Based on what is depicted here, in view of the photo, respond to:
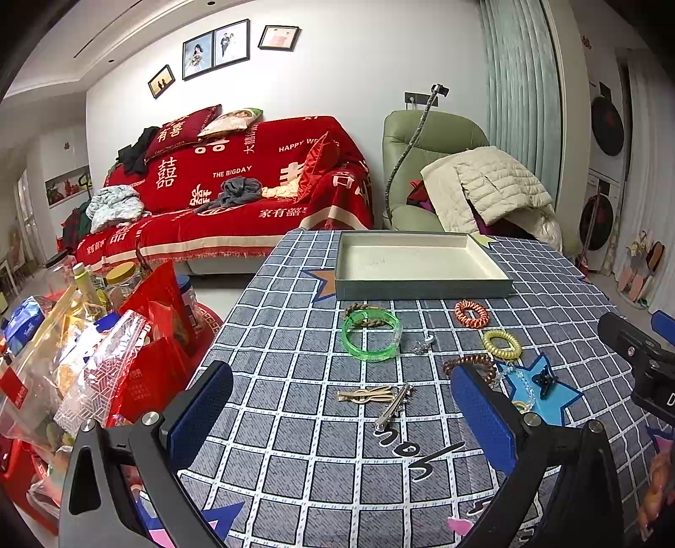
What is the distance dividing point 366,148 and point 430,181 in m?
0.983

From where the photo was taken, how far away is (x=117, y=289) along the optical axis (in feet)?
1.719

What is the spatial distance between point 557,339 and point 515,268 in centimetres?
22.1

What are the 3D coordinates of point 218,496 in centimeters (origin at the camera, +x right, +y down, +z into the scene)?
(-10.0, 17.0, 14.4)

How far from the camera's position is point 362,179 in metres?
1.450

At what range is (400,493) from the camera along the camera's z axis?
0.153 meters

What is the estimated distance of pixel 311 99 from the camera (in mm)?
1553

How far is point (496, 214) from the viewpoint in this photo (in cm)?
71.1

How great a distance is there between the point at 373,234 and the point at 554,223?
2.827 feet

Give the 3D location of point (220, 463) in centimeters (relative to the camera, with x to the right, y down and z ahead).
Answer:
(-10.5, 15.3, 17.3)

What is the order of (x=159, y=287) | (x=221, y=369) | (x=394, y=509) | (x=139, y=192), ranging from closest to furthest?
(x=221, y=369)
(x=394, y=509)
(x=159, y=287)
(x=139, y=192)

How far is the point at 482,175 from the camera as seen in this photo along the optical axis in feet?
2.486

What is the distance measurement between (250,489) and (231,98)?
2335 mm

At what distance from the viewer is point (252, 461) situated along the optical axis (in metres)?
0.179

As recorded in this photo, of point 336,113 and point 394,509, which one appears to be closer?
point 394,509

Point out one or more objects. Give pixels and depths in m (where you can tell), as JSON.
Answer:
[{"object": "green bangle", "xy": [370, 335]}, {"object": "brown coil tie", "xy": [471, 365]}, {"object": "orange coil hair tie", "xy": [471, 314]}, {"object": "red-covered sofa", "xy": [232, 190], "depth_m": 1.320}, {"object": "empty shallow tray", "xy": [422, 291], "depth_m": 0.369}, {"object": "yellow coil tie", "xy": [502, 344]}]

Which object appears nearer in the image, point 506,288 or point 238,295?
point 506,288

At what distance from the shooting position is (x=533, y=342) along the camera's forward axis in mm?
278
